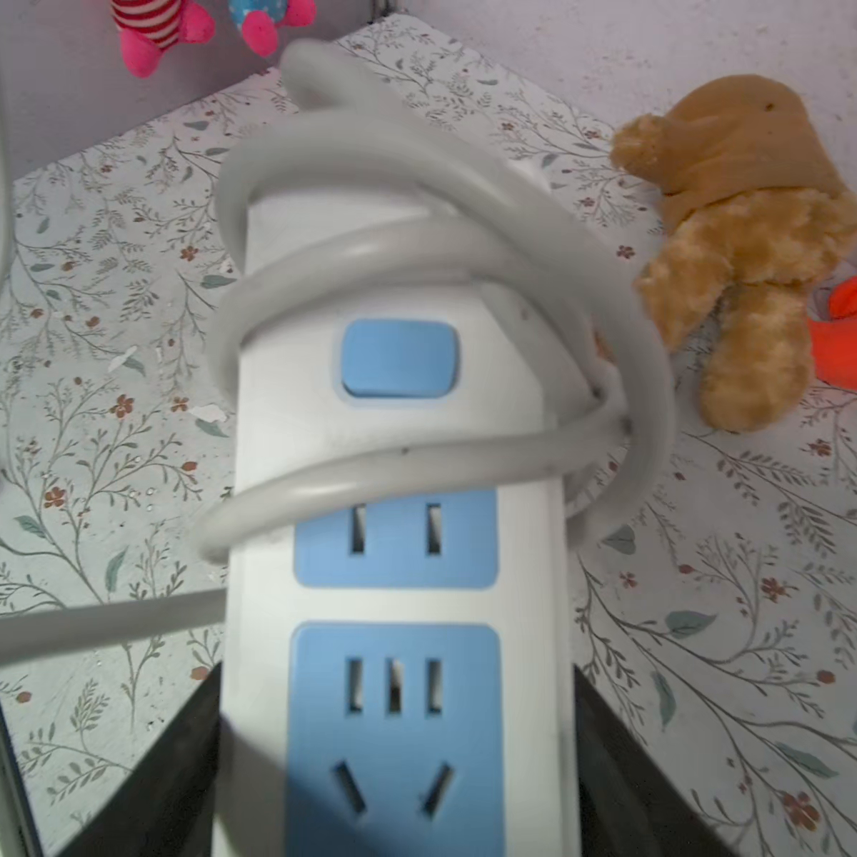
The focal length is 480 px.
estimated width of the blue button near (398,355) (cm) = 1.2
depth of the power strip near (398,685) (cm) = 7.2
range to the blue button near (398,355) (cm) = 7.8
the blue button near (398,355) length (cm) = 1.9
